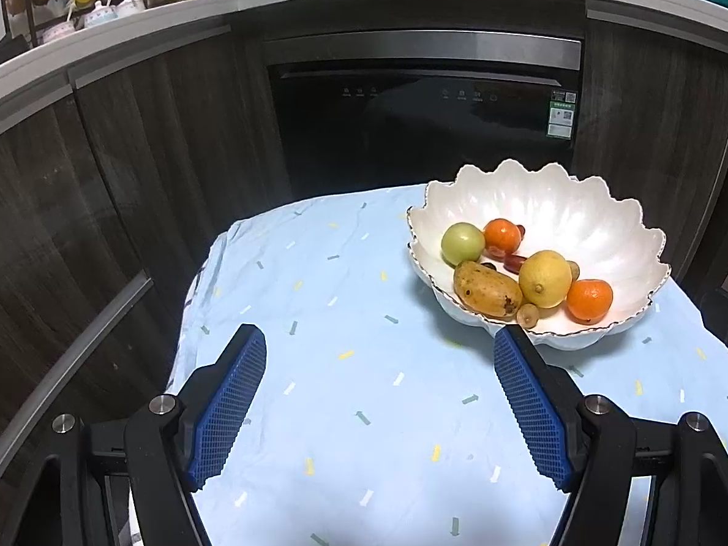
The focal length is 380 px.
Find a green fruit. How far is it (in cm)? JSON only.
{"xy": [463, 241], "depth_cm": 38.1}
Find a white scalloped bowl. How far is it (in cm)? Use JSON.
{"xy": [569, 216], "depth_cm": 43.5}
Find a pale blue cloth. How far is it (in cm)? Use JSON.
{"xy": [409, 418], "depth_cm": 27.7}
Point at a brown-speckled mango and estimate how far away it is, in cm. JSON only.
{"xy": [487, 291], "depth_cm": 33.0}
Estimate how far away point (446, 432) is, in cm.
26.3
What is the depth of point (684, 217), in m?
0.556
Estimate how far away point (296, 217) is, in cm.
52.1
